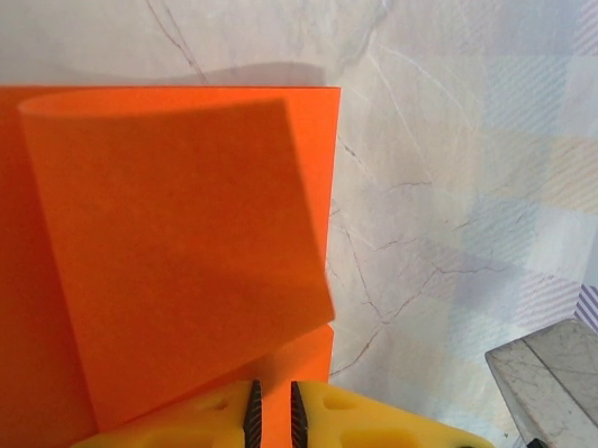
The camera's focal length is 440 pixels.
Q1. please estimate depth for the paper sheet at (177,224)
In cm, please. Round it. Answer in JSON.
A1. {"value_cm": 7}

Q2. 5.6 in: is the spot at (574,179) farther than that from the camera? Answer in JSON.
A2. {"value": true}

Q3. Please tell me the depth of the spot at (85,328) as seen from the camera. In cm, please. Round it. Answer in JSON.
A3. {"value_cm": 6}

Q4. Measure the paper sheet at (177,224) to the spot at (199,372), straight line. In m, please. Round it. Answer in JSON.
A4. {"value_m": 0.03}

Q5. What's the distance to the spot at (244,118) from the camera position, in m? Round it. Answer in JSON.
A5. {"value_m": 0.07}

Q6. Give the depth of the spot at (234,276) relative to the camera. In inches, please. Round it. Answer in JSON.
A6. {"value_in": 3}

